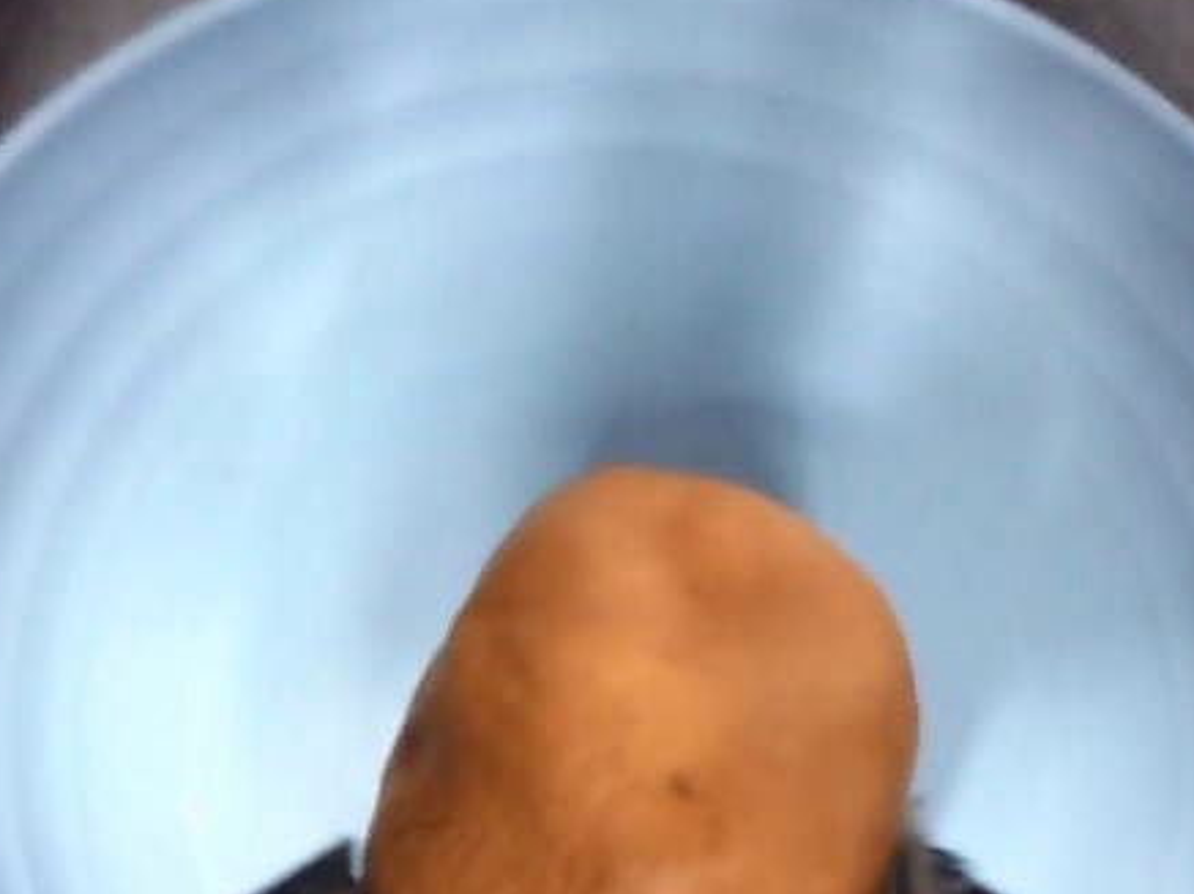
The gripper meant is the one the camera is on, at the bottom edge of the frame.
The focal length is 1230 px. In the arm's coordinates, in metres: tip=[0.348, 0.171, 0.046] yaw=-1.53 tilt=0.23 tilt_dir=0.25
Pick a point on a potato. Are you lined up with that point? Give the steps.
Potato: pixel (629, 857)
Going straight down, the gripper lands at: (632, 871)
Error right in the picture ≈ 0.000 m
Error up in the picture ≈ 0.012 m
Picture right, in the arm's axes = (cos(yaw), sin(yaw)) = (cos(-1.53), sin(-1.53)) = (0.041, -0.999)
Picture up, in the arm's axes = (-sin(yaw), cos(yaw)) = (0.999, 0.041)
Move = error right · picture right + error up · picture up = 0.000 · (0.041, -0.999) + 0.012 · (0.999, 0.041) = (0.012, 0.000) m
Goal = tip + move = (0.348, 0.171) + (0.012, 0.000) = (0.360, 0.171) m
Length of the move = √(0.012² + 0.000²) = 0.012 m
Lined up (within 0.02 m)? 0.012 < 0.02, so yes
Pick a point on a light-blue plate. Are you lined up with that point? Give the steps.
Light-blue plate: pixel (91, 526)
Going straight down, the gripper lands at: (632, 871)
Error right in the picture ≈ -0.069 m
Error up in the picture ≈ 0.035 m
Picture right, in the arm's axes = (cos(yaw), sin(yaw)) = (cos(-1.53), sin(-1.53)) = (0.041, -0.999)
Picture up, in the arm's axes = (-sin(yaw), cos(yaw)) = (0.999, 0.041)
Move = error right · picture right + error up · picture up = -0.069 · (0.041, -0.999) + 0.035 · (0.999, 0.041) = (0.032, 0.070) m
Goal = tip + move = (0.348, 0.171) + (0.032, 0.070) = (0.380, 0.241) m
Length of the move = √(0.032² + 0.070²) = 0.077 m
Lined up (within 0.02 m)? 0.077 ≥ 0.02, so no
